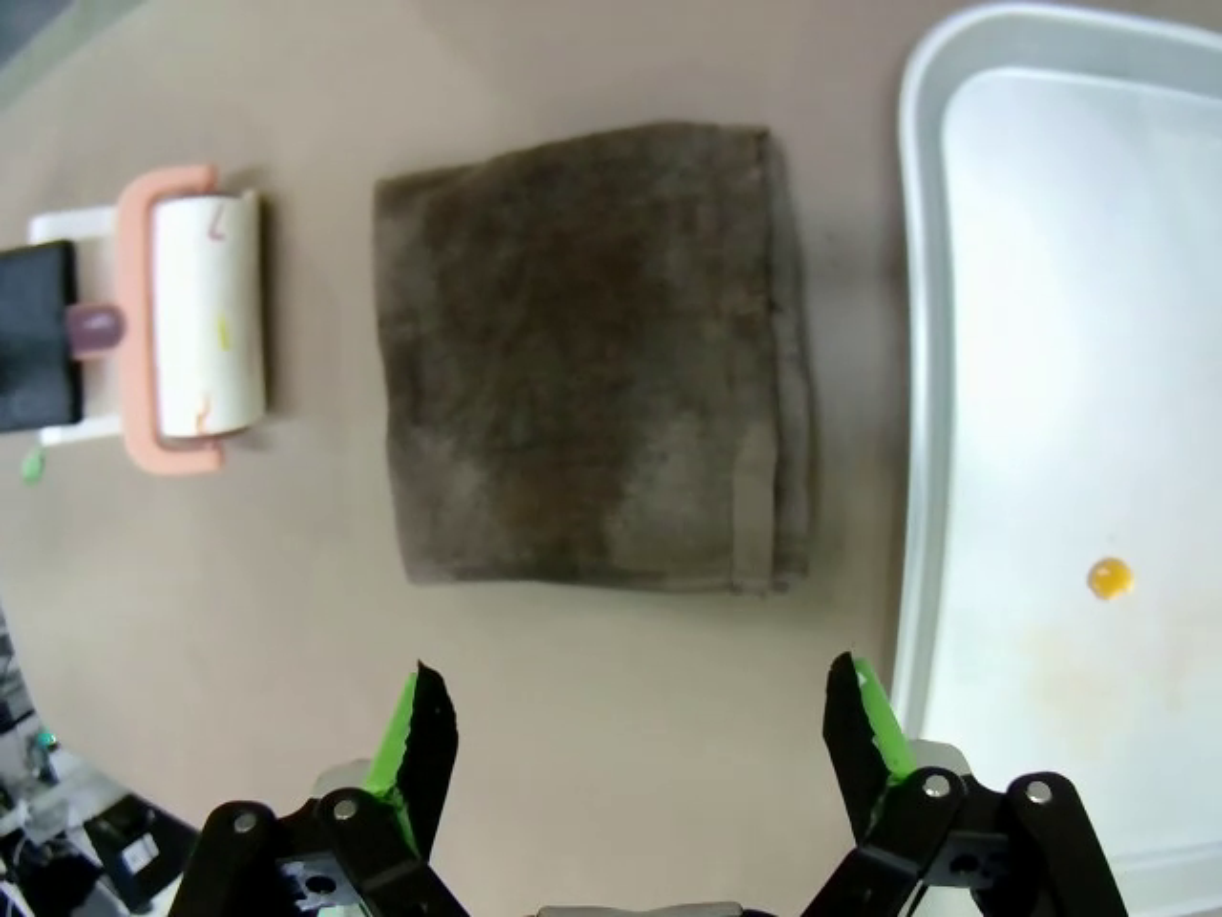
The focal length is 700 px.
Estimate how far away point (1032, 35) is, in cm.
16.7
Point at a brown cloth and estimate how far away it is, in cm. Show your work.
Pixel: (594, 354)
Opposite edges: (578, 137), (613, 586)
Size in the image = sqrt((613 - 578)**2 + (586 - 137)**2) = 450 px
Actual size ~ 16.5 cm
Depth = focal length * actual size / size in the image = 700 * 16.5 / 450 = 25.7 cm
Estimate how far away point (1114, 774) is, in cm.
21.8
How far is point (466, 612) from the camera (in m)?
0.296
